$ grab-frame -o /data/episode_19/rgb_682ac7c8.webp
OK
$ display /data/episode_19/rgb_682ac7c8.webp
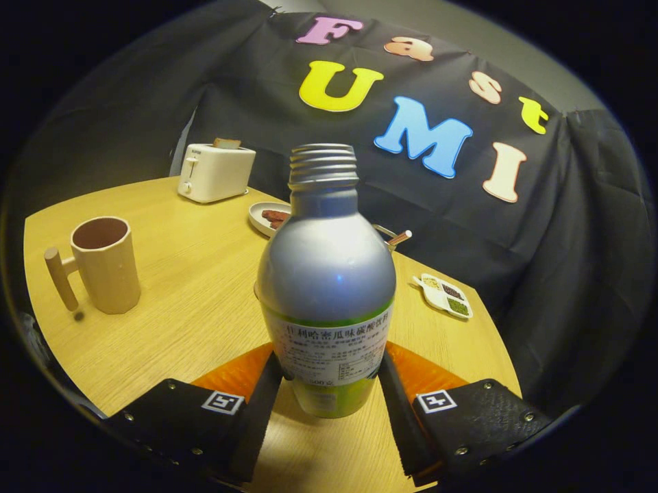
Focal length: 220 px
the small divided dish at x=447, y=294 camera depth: 48.1 cm
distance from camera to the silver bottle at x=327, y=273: 7.9 cm
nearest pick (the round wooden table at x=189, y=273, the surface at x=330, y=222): the surface at x=330, y=222
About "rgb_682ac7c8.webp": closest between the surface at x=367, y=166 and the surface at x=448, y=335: the surface at x=448, y=335
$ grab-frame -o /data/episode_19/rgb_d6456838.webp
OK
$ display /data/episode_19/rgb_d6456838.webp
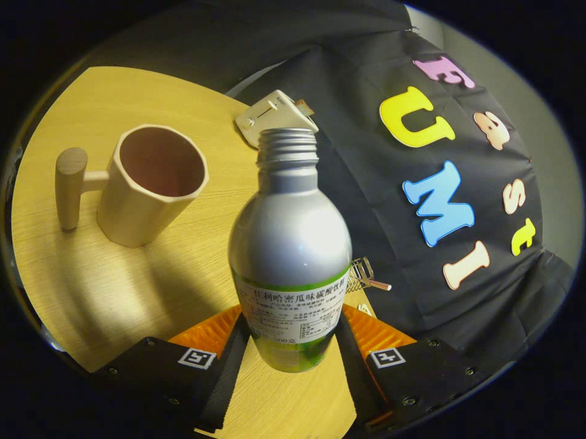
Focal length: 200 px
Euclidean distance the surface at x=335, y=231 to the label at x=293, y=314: 5.1 cm
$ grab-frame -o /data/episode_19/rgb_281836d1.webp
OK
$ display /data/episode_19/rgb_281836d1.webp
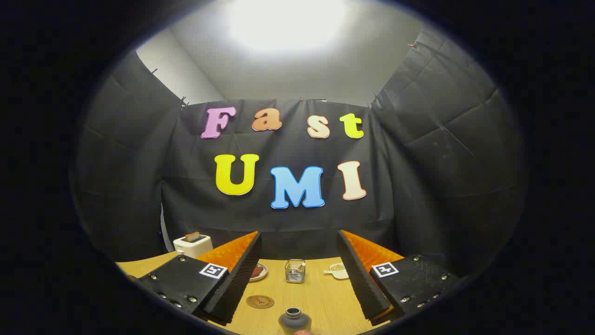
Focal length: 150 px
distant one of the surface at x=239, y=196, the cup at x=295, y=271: the surface at x=239, y=196
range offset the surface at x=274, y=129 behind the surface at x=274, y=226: 20.8 cm
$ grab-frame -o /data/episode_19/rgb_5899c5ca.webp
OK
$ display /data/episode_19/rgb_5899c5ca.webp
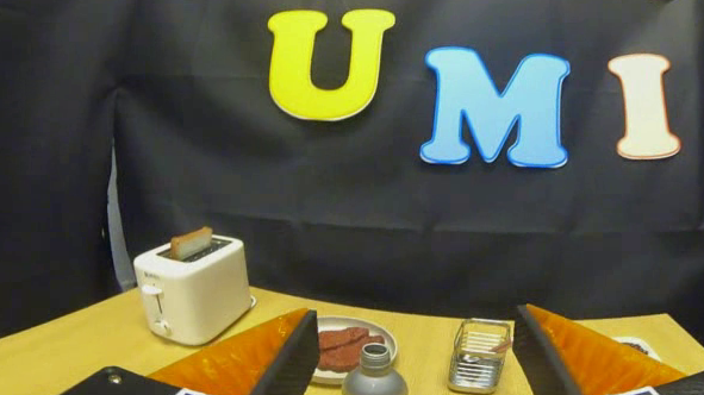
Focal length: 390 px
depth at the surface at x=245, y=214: 97.3 cm
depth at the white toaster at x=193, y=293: 58.4 cm
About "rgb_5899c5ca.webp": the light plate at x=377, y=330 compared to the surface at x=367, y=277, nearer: the light plate at x=377, y=330
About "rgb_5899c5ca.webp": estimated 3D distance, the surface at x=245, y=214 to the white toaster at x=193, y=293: 41.0 cm
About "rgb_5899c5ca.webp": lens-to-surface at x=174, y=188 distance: 102.7 cm
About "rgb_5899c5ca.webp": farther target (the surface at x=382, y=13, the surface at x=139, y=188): the surface at x=139, y=188
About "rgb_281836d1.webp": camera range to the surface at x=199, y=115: 109.1 cm
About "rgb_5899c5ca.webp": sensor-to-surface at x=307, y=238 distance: 92.9 cm
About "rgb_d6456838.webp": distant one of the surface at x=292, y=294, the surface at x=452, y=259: the surface at x=452, y=259
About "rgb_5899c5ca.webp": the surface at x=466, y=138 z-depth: 80.7 cm
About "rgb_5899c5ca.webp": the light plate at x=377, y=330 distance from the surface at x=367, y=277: 26.4 cm
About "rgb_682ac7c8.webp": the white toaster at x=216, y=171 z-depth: 52.1 cm
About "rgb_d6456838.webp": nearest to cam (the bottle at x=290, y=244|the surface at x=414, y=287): the bottle at x=290, y=244
